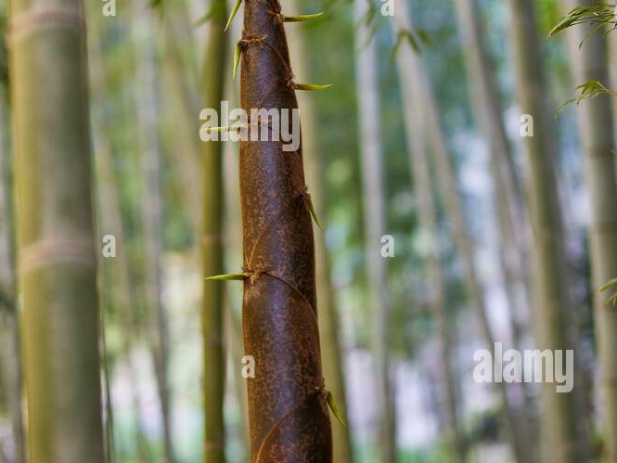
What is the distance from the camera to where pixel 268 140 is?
1637mm

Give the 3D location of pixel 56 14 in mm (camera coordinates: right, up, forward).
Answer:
(-371, 319, 1610)

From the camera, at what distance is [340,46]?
9.45 meters

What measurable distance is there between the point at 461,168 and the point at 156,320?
473 cm

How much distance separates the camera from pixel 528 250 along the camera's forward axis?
238 inches

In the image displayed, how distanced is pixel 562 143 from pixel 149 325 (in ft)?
12.3

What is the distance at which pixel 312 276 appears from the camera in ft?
5.46

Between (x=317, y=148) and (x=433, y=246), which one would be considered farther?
(x=433, y=246)

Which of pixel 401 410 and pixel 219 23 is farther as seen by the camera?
pixel 401 410

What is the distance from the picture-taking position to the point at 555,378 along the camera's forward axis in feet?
12.2

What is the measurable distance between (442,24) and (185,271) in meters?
3.68

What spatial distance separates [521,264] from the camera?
622 cm

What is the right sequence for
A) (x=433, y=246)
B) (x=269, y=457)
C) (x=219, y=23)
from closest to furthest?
(x=269, y=457) < (x=219, y=23) < (x=433, y=246)

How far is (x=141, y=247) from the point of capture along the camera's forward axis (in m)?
10.4

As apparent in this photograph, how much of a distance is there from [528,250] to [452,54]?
4.05 meters

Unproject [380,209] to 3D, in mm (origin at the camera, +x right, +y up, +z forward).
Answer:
(405, 127, 6310)

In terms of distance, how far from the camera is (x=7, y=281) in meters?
6.08

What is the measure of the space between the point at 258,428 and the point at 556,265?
7.57 feet

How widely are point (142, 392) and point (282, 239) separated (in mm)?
11552

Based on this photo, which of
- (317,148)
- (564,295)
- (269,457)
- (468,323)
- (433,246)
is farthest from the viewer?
(468,323)

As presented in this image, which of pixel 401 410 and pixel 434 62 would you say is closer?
pixel 434 62

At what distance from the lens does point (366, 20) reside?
319 cm

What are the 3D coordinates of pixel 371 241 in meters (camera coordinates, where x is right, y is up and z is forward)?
(0.34, -0.05, 6.15)
